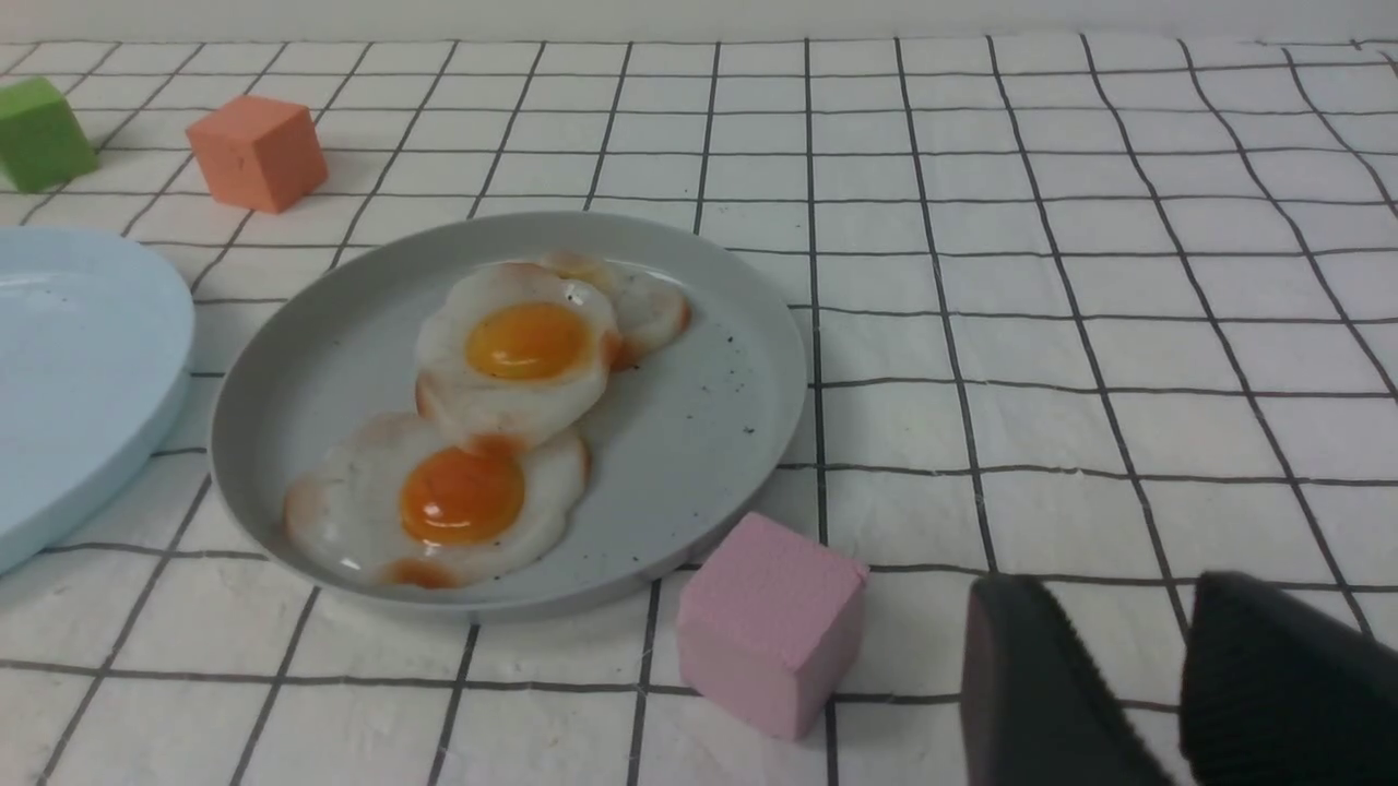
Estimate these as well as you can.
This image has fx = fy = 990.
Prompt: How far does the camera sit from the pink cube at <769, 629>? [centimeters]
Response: ~22.7 centimeters

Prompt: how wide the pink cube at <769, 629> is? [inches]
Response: ~1.8 inches

